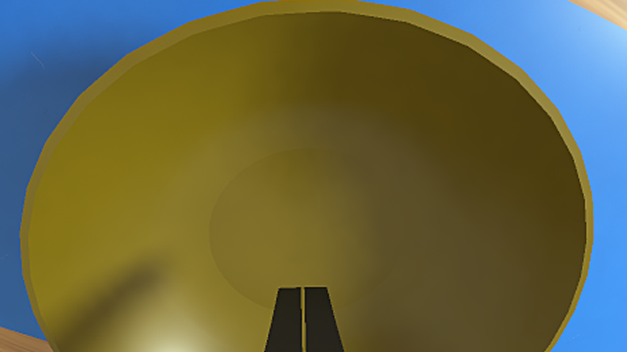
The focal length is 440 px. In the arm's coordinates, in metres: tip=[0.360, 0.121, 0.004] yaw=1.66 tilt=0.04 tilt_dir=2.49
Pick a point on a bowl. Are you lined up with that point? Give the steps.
Bowl: pixel (308, 194)
Where the gripper would land: (298, 230)
Error right in the image: about 0.003 m
Error up in the image: about 0.016 m
Image right, in the arm's axes = (cos(yaw), sin(yaw)) = (cos(1.66), sin(1.66)) = (-0.089, 0.996)
Image up, in the arm's axes = (-sin(yaw), cos(yaw)) = (-0.996, -0.089)
Move = error right * image right + error up * image up = 0.003 * (-0.089, 0.996) + 0.016 * (-0.996, -0.089) = (-0.016, 0.002) m
New position = tip + move = (0.360, 0.121) + (-0.016, 0.002) = (0.344, 0.123) m
Distance to move = sqrt((-0.016)^2 + 0.002^2) = 0.016 m
Lined up (within 0.02 m)? 0.016 < 0.02, so yes
